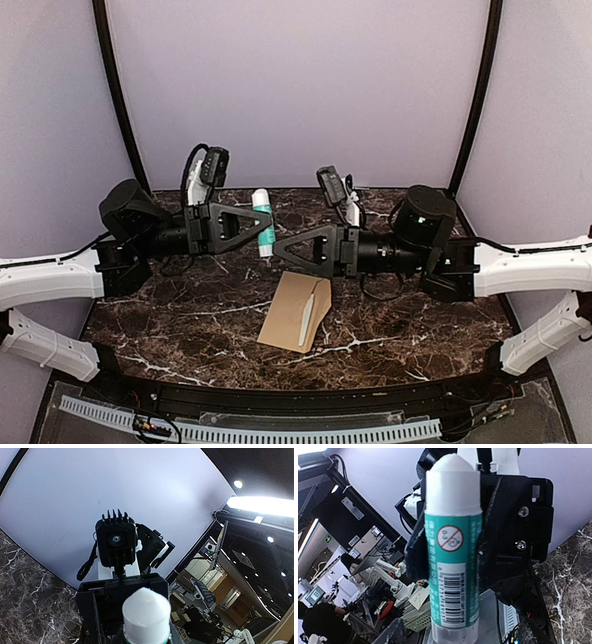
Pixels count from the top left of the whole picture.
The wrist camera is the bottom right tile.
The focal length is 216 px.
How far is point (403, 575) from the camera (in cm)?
128.2
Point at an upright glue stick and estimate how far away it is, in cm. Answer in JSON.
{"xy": [452, 556], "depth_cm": 7.9}
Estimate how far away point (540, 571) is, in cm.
61.6
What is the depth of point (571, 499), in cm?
62.3
